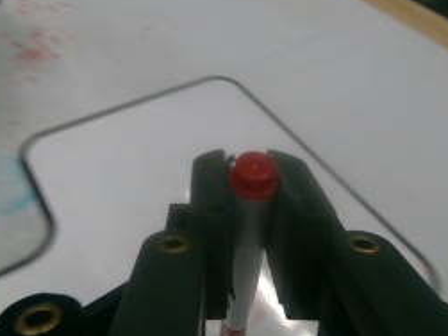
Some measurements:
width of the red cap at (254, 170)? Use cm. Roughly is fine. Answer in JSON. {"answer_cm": 1}
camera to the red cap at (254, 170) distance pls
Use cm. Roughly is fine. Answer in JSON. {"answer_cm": 9}
